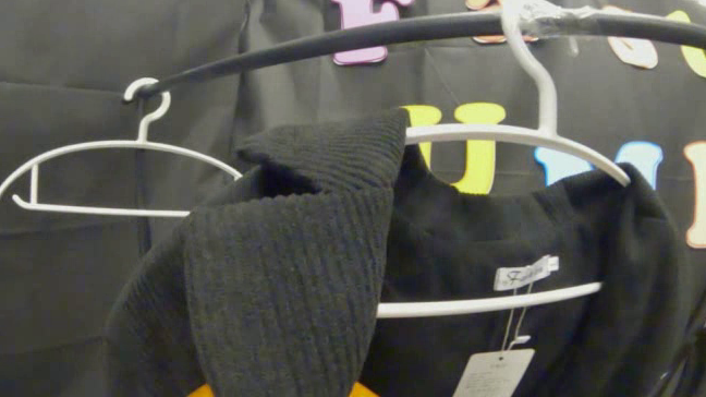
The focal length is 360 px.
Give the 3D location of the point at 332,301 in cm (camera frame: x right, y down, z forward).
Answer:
(-0.4, 2.7, 7.8)

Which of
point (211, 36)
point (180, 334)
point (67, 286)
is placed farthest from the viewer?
point (211, 36)

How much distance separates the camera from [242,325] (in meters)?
0.072

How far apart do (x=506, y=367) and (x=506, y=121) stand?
0.800 meters

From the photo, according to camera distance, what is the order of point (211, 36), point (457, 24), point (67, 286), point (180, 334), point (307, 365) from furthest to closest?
point (211, 36), point (67, 286), point (457, 24), point (180, 334), point (307, 365)

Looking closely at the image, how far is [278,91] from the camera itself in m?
1.127

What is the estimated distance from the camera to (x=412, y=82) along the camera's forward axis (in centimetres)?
98.1

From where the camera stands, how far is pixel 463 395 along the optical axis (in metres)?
0.215

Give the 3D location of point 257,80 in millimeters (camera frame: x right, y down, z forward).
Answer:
(-329, -485, 1148)

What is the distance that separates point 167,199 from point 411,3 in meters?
1.065

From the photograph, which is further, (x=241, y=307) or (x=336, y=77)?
(x=336, y=77)

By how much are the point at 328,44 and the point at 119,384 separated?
0.913 ft

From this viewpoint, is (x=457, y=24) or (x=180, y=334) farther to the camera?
(x=457, y=24)

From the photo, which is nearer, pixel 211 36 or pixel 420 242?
pixel 420 242

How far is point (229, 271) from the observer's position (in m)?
0.076

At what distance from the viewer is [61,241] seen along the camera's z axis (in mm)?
625

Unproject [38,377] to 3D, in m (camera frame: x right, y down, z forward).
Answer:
(-0.796, 0.591, 0.521)

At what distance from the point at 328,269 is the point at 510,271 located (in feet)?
0.556

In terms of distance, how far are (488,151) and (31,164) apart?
0.952 metres

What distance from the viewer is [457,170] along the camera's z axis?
2.979ft

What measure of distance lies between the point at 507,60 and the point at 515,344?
2.963 feet

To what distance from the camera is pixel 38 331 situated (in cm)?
54.8

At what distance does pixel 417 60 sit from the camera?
38.32 inches
